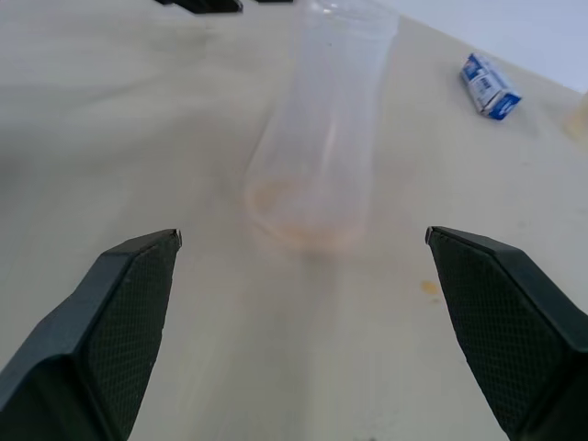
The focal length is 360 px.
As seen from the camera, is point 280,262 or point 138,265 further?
point 280,262

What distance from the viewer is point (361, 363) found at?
18.1 cm

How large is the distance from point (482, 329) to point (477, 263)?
1.4 centimetres

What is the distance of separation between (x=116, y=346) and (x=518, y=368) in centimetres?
7.2

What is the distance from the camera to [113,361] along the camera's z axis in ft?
0.206

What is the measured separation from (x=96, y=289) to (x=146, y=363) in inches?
0.83

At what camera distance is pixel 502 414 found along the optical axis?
0.229 feet

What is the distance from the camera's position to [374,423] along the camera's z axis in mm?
161

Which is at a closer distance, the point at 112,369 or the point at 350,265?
the point at 112,369

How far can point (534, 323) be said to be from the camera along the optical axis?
6.2cm

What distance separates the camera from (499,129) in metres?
0.446

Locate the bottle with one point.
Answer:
(317, 156)

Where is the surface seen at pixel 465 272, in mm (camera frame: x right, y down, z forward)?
(41, 12, 83)

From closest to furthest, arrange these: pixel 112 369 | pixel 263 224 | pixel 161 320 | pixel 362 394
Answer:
1. pixel 112 369
2. pixel 161 320
3. pixel 362 394
4. pixel 263 224

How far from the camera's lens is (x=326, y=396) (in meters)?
0.168

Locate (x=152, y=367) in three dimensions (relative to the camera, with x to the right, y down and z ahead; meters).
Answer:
(-0.030, 0.032, 0.079)

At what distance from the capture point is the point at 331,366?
0.587 ft

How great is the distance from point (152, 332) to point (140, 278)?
0.045 feet
